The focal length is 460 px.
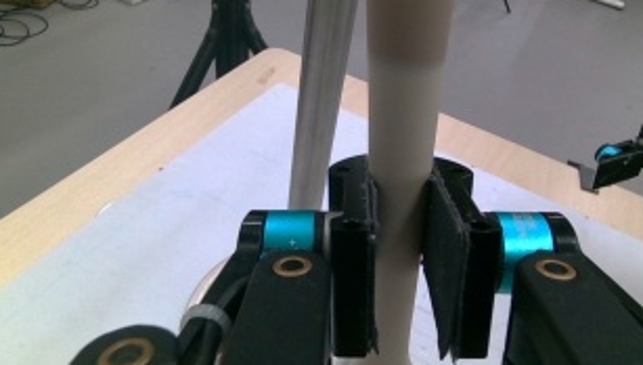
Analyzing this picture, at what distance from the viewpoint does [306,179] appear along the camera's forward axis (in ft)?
0.740

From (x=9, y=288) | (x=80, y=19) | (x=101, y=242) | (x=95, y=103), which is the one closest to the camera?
(x=9, y=288)

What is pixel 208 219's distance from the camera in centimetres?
40.1

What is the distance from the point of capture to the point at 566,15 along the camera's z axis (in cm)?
262.0

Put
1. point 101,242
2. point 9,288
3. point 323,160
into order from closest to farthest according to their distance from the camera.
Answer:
point 323,160
point 9,288
point 101,242

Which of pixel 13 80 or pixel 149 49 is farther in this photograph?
pixel 149 49

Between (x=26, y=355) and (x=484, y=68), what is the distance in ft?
6.712

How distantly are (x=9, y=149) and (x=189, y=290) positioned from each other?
1.229m

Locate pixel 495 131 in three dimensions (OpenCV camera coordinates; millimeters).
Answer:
(655, -193, 1666)

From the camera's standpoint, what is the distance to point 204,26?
193.3 cm

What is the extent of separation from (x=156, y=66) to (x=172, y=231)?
1447mm

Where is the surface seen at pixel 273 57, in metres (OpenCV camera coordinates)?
(-0.066, -0.174, 0.638)

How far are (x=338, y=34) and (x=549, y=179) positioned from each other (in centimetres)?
43.4

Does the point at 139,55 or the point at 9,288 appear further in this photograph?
the point at 139,55

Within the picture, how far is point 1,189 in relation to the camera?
120.3 centimetres

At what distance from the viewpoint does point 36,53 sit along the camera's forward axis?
1644 millimetres

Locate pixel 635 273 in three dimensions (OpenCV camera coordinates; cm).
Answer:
(30.0, 8.7, 41.3)

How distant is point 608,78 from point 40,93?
2380mm

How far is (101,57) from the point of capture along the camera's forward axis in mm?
1674

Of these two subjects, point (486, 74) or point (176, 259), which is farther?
point (486, 74)

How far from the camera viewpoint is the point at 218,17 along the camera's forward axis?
1.326 m

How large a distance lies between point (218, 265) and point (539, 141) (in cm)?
159.4

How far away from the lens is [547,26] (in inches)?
97.36
